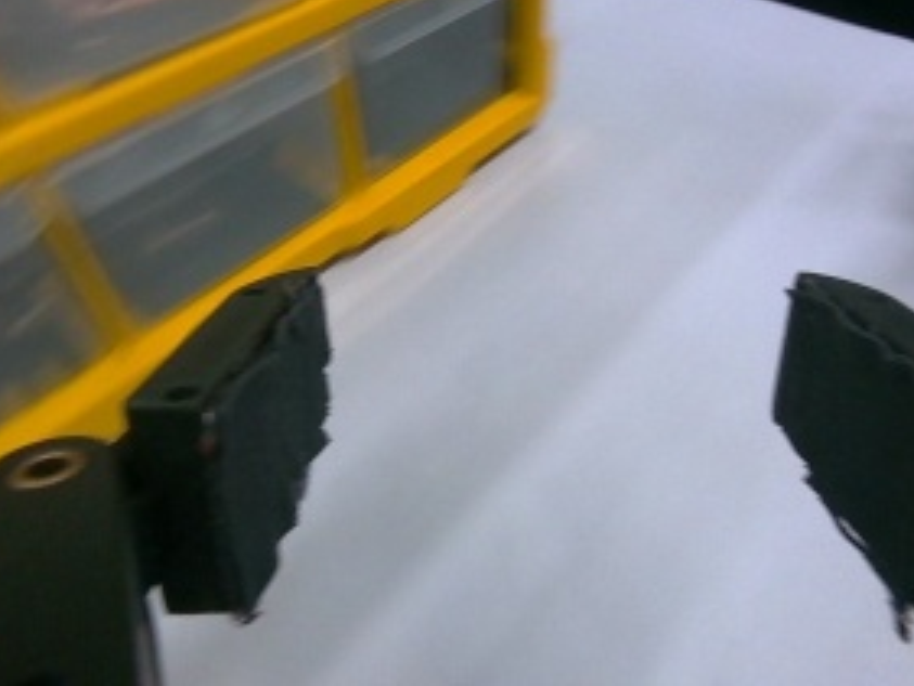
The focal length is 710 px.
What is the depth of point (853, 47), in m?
0.48
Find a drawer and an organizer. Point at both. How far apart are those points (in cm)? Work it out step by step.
Drawer: pixel (196, 190), depth ≈ 26.2 cm
Organizer: pixel (144, 99), depth ≈ 22.2 cm
Difference across the image ≈ 2.3 cm
Depth difference = 26.2 − 22.2 = 4.0 cm
Total distance = √(difference across the image² + depth difference²) = √(2.3² + 4.0²) = 4.6 cm
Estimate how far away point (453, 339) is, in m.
0.30
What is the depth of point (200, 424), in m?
0.07
